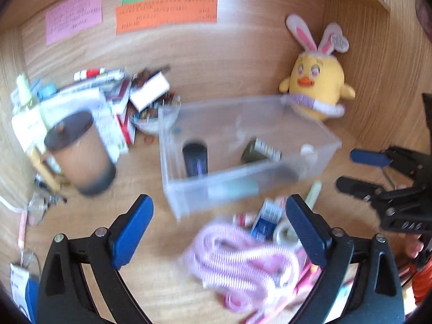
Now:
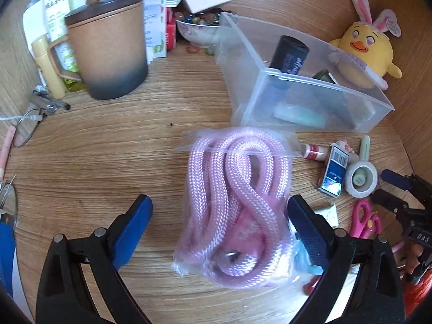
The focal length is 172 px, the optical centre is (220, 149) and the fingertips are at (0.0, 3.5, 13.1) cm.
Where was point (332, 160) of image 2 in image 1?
[262, 219]
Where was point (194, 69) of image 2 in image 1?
[151, 161]
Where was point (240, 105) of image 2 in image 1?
[171, 206]
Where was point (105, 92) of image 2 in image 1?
[87, 192]
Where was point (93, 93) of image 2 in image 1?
[80, 191]
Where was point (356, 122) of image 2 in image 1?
[298, 173]
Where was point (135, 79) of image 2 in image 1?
[106, 179]
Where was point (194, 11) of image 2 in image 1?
[140, 108]
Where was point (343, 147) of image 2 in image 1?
[278, 203]
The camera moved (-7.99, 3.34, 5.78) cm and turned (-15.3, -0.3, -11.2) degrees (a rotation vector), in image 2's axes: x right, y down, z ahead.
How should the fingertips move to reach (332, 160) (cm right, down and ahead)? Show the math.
Same point in image 1: (262, 219)
Lens distortion: too large to triangulate
Estimated depth: about 14.6 cm
Right of the camera: about 11.3 cm
Down from the camera: about 1.1 cm
From the fingertips = (right, down, depth) - fingertips = (11.3, 1.1, 14.6) - (0.0, 3.5, 13.1) = (11.3, -2.4, 1.5) cm
Would closing now pinch that exact spot? no
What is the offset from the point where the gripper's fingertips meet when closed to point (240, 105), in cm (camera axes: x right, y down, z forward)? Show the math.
Same point in image 1: (171, 206)
Lens distortion: small
Corrected for the turn = (171, 206) rotated by (15.3, 0.3, 11.2) degrees = (169, 148)
Disparity in x = 169 - 240 = -71 px
Pixels from centre = 169 - 220 = -51 px
Depth = (focal length * move right - pixels from centre * move ahead) / disparity = (172 * (-7.99) - (-51) * 5.78) / (-71) = (-1374.28 - (-294.78)) / (-71) = -1079.5 / (-71) = 15.2 cm
Right of the camera = (x - centre x) * depth / focal length = (240 - 220) * 15.2 / 172 = 1.8 cm
Down from the camera = (y - centre y) * depth / focal length = (105 - 149) * 15.2 / 172 = -3.9 cm
From the fingertips = (right, down, depth) - fingertips = (1.8, -3.9, 15.2) - (0.0, 3.5, 13.1) = (1.8, -7.4, 2.1) cm
Would closing now pinch that exact spot? no
